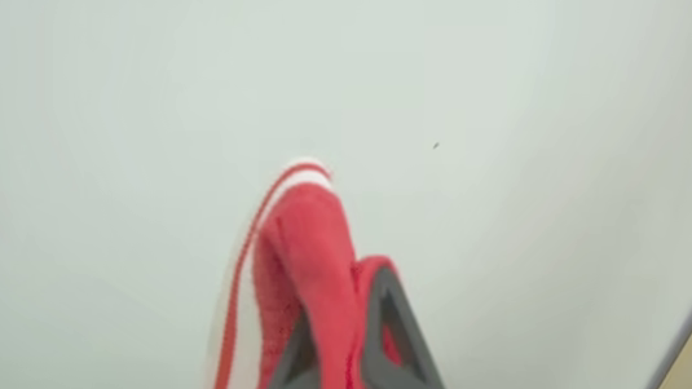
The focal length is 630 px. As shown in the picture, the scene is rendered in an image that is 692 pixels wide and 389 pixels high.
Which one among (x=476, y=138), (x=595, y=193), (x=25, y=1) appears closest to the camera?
(x=25, y=1)

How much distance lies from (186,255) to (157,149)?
0.090 m

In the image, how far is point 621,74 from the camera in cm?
69.8

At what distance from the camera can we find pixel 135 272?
0.464 meters

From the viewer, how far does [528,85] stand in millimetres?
619

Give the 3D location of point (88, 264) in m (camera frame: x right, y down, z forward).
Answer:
(-0.183, 0.050, 0.441)

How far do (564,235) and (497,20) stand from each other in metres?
0.302

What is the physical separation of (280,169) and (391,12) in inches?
5.84

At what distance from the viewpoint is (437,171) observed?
0.593 meters

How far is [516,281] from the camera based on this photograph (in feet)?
2.381

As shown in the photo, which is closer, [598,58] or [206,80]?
[206,80]

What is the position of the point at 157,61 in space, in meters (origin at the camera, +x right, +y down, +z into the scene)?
(-0.123, -0.086, 0.420)

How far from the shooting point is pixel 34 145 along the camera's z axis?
0.393 metres

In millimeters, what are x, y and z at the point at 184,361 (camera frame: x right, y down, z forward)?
(-137, 141, 519)

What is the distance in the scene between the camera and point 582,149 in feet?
2.324

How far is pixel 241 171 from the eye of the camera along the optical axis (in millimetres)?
488

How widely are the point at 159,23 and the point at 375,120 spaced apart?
194 mm

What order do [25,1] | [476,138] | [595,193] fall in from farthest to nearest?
[595,193] > [476,138] > [25,1]

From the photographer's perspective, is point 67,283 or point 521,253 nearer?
point 67,283

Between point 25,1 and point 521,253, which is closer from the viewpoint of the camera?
point 25,1

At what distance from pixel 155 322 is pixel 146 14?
0.230 meters

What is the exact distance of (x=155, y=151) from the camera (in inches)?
17.41

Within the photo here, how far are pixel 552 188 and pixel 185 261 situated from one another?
0.419 m
